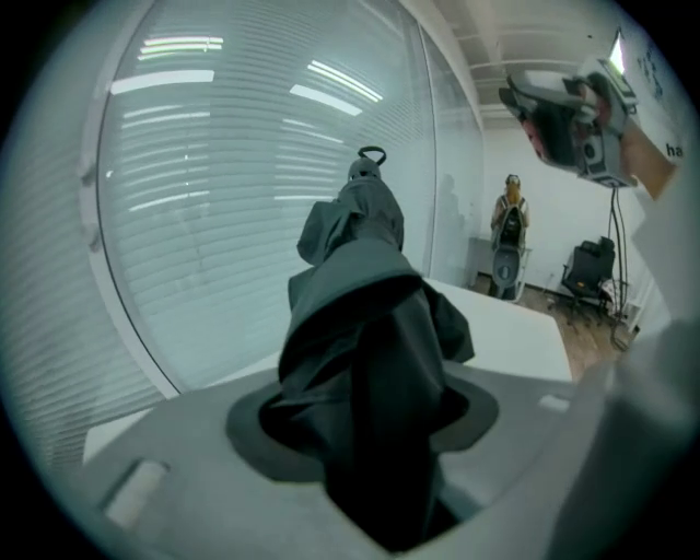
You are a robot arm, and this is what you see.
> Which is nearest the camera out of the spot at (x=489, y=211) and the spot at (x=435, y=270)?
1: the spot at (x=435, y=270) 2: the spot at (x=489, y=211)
1
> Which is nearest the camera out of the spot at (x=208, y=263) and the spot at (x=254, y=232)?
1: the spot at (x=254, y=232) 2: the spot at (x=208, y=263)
2
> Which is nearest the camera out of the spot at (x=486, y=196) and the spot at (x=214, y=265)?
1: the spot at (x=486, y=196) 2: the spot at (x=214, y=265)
2
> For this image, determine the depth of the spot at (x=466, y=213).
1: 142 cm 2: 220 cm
1
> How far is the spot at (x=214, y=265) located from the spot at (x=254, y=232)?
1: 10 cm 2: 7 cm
1
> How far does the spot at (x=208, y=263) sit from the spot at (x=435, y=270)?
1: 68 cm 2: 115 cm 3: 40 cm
2
